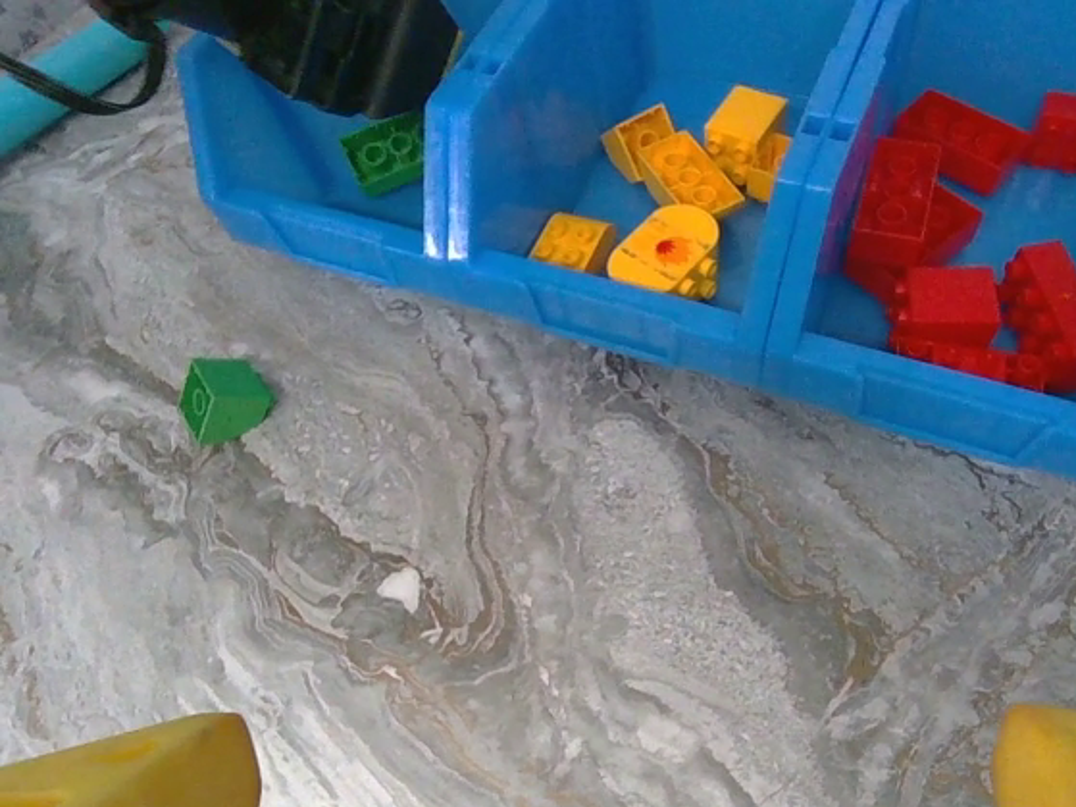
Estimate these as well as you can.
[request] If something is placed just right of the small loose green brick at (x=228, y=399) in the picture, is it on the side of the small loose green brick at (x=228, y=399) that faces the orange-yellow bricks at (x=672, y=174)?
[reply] yes
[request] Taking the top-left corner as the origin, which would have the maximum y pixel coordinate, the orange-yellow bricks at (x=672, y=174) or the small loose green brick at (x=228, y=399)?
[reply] the small loose green brick
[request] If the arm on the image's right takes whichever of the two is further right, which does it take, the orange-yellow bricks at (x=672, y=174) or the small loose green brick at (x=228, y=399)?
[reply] the orange-yellow bricks
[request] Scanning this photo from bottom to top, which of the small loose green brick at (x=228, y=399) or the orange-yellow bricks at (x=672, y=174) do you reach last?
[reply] the orange-yellow bricks
